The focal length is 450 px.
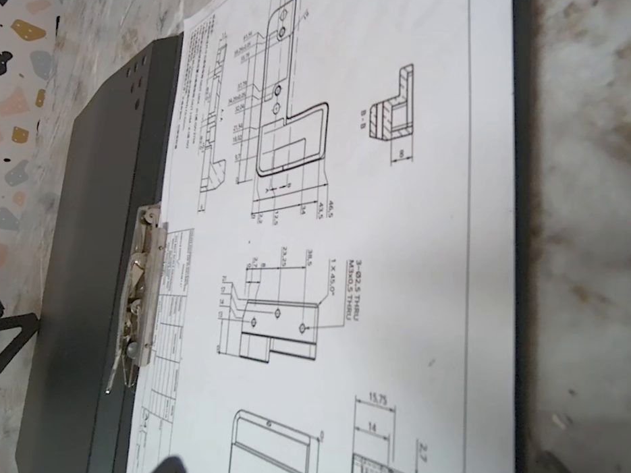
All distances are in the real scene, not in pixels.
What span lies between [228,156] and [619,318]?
0.580 ft

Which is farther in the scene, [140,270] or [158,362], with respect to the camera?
[140,270]

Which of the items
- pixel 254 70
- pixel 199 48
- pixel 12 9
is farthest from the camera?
pixel 12 9

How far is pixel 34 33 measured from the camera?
0.71m

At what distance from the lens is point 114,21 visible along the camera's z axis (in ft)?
1.40

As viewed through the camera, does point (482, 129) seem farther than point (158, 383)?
No

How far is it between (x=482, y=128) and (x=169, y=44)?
250 mm

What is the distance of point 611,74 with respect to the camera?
0.09 metres

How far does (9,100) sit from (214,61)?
599 mm

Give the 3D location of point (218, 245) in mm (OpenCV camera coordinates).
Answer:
(-44, 4, 215)

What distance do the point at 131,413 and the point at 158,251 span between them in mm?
83

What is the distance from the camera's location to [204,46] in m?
0.26

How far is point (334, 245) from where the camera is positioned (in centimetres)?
15.3

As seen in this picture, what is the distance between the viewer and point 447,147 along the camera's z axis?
12.2 cm

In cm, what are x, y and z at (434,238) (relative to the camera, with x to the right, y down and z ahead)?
(3.3, 0.0, 12.2)

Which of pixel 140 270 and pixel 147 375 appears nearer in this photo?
pixel 147 375

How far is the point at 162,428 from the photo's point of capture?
23.1 cm

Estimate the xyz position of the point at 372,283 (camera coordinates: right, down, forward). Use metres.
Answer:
(0.018, 0.013, 0.137)

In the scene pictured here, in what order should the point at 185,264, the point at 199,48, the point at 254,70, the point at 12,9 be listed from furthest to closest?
the point at 12,9
the point at 199,48
the point at 185,264
the point at 254,70

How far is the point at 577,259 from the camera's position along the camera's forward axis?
3.65 inches

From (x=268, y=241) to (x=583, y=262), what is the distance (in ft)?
0.39

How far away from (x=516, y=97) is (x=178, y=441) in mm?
197

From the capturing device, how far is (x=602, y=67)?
0.306ft
